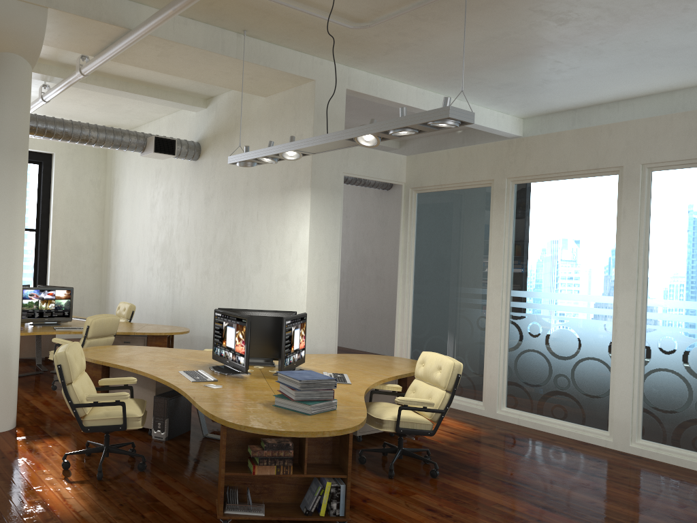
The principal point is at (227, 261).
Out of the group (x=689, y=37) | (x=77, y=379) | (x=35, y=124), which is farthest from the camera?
(x=35, y=124)

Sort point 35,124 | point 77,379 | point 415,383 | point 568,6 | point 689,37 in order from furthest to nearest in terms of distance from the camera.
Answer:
1. point 35,124
2. point 689,37
3. point 568,6
4. point 415,383
5. point 77,379

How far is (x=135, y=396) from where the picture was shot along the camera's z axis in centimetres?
611

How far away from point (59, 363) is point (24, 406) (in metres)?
2.58

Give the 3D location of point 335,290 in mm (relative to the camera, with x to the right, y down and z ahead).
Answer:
(1414, 381, 7952)

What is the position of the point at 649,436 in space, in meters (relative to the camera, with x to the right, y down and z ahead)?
(4.23, 1.76, 6.07)

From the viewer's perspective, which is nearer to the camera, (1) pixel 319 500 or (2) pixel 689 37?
(1) pixel 319 500

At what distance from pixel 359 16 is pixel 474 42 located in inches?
61.6

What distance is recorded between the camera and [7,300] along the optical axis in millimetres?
5938

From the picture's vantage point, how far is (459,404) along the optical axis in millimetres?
7792

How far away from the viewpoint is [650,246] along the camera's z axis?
241 inches

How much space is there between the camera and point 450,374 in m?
5.13

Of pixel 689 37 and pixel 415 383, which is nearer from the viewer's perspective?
pixel 415 383

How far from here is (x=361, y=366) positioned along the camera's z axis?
627 centimetres

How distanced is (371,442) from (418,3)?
4.45 meters

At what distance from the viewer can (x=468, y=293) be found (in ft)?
25.7

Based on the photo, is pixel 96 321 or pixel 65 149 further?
pixel 65 149

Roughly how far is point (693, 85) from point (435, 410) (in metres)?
6.59

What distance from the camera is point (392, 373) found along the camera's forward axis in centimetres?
594

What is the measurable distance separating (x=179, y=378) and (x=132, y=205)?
7.48 m

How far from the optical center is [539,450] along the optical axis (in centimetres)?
610

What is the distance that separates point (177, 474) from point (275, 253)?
391 centimetres

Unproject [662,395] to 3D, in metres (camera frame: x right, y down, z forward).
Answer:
(4.31, 1.33, 5.98)
